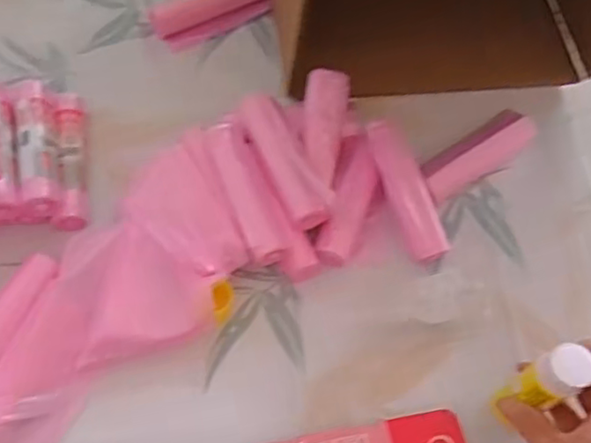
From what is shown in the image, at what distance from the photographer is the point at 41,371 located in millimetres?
437

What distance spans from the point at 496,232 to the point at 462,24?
0.216m

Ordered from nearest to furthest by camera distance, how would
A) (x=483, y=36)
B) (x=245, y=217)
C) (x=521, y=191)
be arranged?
(x=245, y=217), (x=521, y=191), (x=483, y=36)

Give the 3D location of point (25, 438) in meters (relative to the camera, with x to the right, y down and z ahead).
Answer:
(-0.184, 0.147, 0.420)

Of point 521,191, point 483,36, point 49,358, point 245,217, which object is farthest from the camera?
point 483,36

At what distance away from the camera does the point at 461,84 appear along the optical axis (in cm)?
64.6

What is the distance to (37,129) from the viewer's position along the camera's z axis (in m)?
0.501

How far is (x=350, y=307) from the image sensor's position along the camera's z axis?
48.9 cm

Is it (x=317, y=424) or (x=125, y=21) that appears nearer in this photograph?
(x=317, y=424)

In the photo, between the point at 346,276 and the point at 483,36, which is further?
the point at 483,36

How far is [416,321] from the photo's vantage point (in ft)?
1.569

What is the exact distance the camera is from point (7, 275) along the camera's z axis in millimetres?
477

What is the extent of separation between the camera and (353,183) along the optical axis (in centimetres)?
53.5

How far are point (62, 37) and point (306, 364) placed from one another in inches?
14.75

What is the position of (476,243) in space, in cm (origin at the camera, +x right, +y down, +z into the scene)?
(14.7, 1.8, 53.5)

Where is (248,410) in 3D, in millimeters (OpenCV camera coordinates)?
(-34, 138, 461)

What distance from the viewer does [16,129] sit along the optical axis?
503mm

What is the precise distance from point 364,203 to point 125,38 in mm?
272

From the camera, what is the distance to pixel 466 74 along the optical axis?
641 millimetres

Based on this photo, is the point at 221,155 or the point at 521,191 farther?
the point at 521,191

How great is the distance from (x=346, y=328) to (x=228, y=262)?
0.336 feet

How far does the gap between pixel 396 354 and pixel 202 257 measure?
16.2 cm

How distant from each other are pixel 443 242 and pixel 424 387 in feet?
0.382
